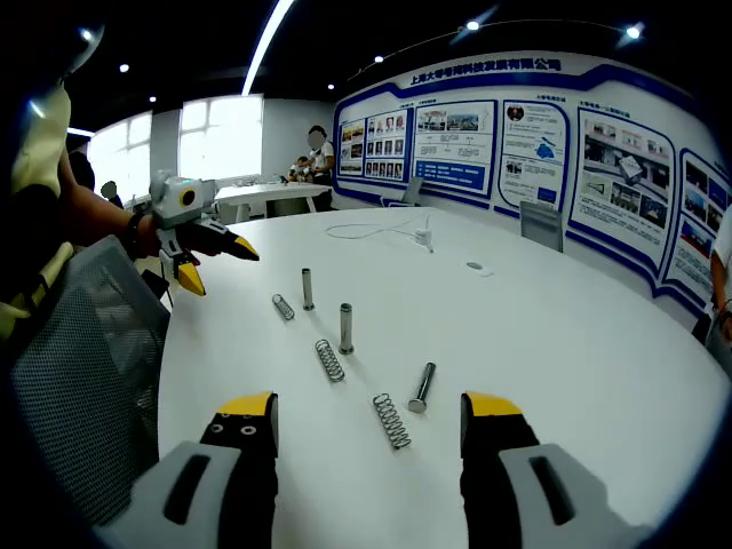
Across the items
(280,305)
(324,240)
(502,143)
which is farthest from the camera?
(502,143)

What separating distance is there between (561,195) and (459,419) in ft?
6.963

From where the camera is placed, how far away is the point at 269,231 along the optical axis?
0.689 metres

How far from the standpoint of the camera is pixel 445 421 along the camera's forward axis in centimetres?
18.0

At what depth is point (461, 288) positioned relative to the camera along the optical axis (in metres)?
0.413

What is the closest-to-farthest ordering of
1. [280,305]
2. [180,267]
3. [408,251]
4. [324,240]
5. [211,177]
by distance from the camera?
[180,267], [280,305], [408,251], [324,240], [211,177]

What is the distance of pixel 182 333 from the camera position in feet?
0.813

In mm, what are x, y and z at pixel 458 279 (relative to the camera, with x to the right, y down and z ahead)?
(169, -7, 446)

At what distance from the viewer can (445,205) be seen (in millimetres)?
2557

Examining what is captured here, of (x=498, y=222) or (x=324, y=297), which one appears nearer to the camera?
(x=324, y=297)

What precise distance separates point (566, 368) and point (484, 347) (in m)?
0.128

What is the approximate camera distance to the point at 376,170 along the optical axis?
11.242ft

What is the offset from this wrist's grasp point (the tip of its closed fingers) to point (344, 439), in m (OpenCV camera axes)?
(-0.025, 0.063, 0.038)

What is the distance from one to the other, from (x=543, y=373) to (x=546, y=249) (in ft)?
2.456

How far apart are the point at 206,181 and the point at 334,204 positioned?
2.730 meters

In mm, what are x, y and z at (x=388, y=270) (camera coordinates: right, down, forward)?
(34, -25, 465)

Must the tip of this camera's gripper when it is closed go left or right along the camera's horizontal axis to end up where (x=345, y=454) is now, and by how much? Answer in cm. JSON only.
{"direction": "left", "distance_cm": 2.3}

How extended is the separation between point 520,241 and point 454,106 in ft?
7.058

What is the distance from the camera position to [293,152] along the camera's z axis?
158.43 inches

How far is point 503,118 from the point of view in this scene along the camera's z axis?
1.611 m

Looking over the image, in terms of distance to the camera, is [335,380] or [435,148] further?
[435,148]

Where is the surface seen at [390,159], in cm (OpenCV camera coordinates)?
(28.3, -175.9, 311.0)

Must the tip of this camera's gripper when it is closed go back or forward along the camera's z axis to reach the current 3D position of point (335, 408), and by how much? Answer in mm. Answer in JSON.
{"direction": "forward", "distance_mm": 65}

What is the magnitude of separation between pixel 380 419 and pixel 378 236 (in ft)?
1.823

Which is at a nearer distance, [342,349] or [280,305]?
[342,349]

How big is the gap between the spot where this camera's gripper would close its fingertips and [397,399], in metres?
0.093

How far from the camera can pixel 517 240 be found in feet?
2.672
